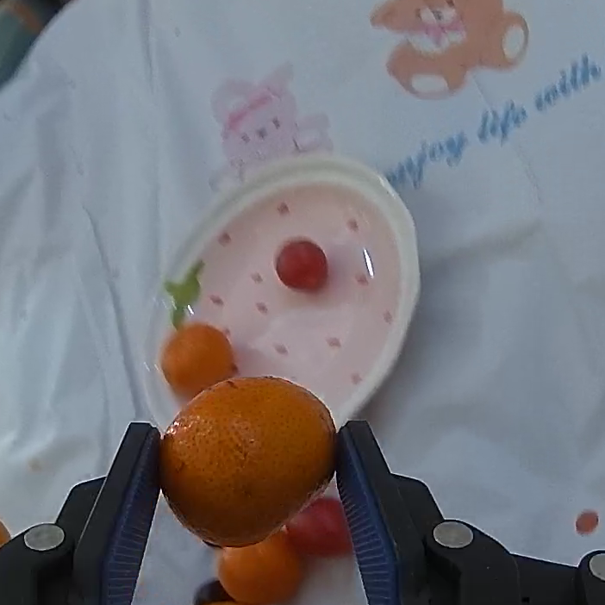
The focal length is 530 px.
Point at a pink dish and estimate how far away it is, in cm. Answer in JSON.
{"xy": [314, 324], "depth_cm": 31.1}
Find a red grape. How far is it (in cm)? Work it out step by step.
Location: (301, 264)
Opposite edges: (302, 238), (302, 291)
Size in the image = 291 - 238 = 53 px
True size ≈ 3.2 cm
Depth = focal length * true size / size in the image = 530 * 3.2 / 53 = 32.0 cm
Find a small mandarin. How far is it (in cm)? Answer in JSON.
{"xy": [197, 356], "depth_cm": 32.0}
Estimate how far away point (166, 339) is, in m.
0.343
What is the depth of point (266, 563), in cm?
23.1
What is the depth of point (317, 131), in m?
0.368
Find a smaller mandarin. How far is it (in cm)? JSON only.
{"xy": [246, 472], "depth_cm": 10.3}
